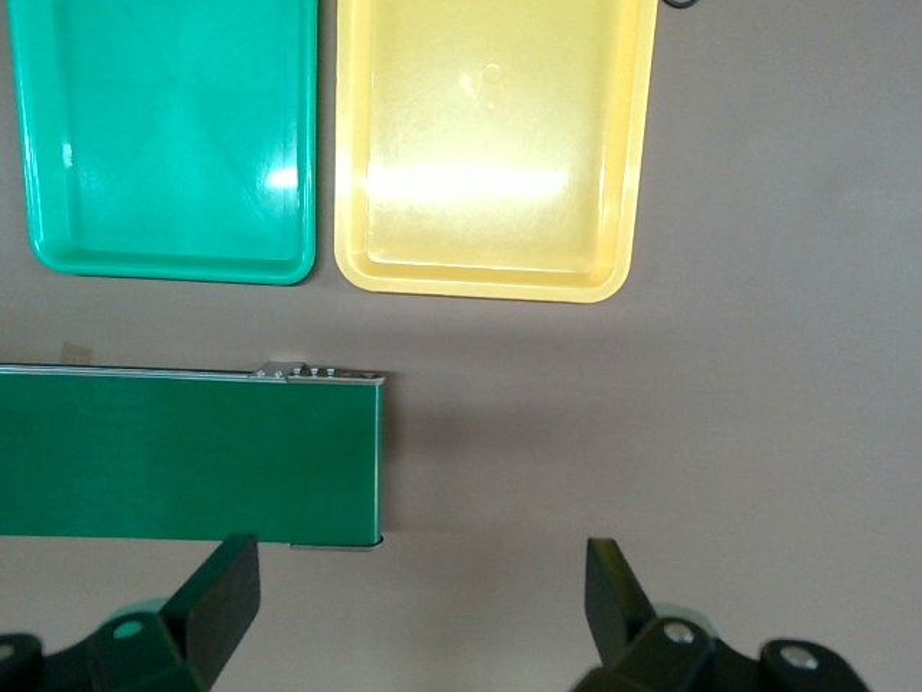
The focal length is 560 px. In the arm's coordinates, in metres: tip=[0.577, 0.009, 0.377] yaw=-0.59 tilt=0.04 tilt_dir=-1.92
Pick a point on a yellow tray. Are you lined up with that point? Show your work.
Yellow tray: pixel (491, 114)
Where the gripper would land: (446, 350)
Error right in the image ~ 0.045 m
Error up in the image ~ 0.215 m
Image right, in the arm's axes = (cos(yaw), sin(yaw)) = (cos(-0.59), sin(-0.59)) = (0.831, -0.556)
Image up, in the arm's axes = (-sin(yaw), cos(yaw)) = (0.556, 0.831)
Move = error right * image right + error up * image up = 0.045 * (0.831, -0.556) + 0.215 * (0.556, 0.831) = (0.157, 0.154) m
Goal = tip + move = (0.577, 0.009) + (0.157, 0.154) = (0.734, 0.163) m
Distance to move = sqrt(0.157**2 + 0.154**2) = 0.220 m
Lined up (within 0.02 m)? 0.220 >= 0.02, so no
